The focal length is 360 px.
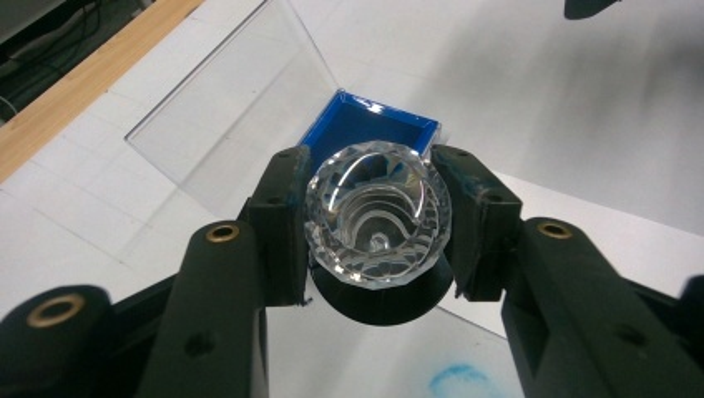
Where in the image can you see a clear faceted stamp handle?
(377,214)

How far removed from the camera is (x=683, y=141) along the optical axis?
0.804 ft

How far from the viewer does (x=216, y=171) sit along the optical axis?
263mm

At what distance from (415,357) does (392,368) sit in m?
0.014

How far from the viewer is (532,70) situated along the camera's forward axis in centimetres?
29.4

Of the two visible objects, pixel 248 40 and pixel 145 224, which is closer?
pixel 248 40

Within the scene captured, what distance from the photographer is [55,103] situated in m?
0.373

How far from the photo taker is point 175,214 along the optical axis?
263mm

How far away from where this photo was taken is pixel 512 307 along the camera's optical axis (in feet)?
0.267

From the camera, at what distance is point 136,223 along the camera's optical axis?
26.3 cm

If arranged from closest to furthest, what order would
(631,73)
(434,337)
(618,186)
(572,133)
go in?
(434,337), (618,186), (572,133), (631,73)

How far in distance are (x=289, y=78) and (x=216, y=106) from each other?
2.38 inches

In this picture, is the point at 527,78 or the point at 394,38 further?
the point at 394,38

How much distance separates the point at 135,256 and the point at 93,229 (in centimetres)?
4.6

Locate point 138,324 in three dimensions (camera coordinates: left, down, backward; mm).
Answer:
(41, 24, -69)

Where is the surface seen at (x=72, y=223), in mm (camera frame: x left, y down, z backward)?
(212, 18, -270)

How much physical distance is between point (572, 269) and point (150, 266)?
254 millimetres

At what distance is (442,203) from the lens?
9.9 centimetres
